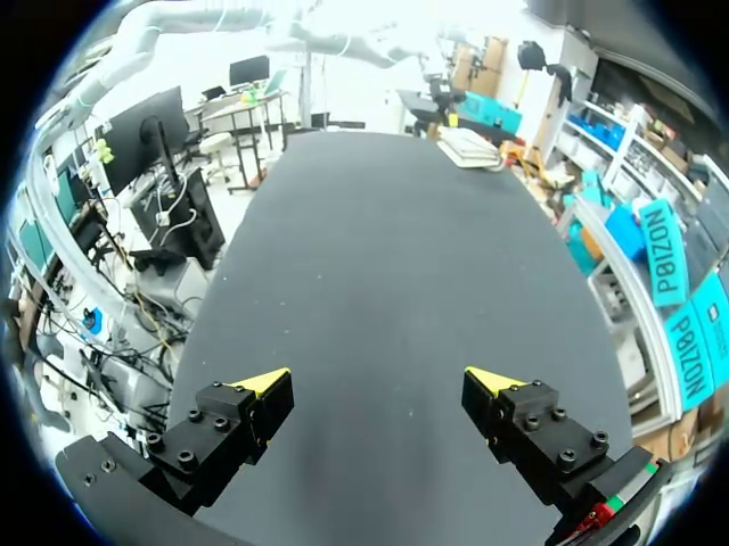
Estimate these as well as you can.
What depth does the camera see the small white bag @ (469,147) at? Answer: 54.5cm from the camera.
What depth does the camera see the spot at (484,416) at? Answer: 8.0cm from the camera.
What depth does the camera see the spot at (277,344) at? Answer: 25.0cm from the camera.
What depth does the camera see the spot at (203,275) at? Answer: 94.1cm from the camera.
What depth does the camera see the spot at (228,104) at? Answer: 216.8cm from the camera.
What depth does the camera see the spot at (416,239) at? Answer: 37.7cm from the camera.
